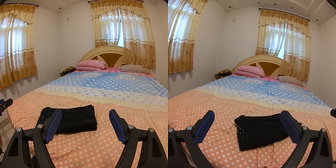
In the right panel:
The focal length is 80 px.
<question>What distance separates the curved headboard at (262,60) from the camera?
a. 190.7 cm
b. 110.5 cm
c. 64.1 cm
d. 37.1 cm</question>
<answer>a</answer>
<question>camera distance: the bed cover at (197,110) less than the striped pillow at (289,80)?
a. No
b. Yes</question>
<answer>b</answer>
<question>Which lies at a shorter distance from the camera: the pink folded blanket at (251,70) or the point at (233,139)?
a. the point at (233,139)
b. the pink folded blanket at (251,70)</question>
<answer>a</answer>
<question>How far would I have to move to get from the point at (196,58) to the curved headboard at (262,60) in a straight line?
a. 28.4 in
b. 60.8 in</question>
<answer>b</answer>
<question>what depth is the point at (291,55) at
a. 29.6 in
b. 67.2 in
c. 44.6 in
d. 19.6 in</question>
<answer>b</answer>
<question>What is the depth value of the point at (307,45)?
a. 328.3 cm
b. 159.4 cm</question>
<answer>b</answer>
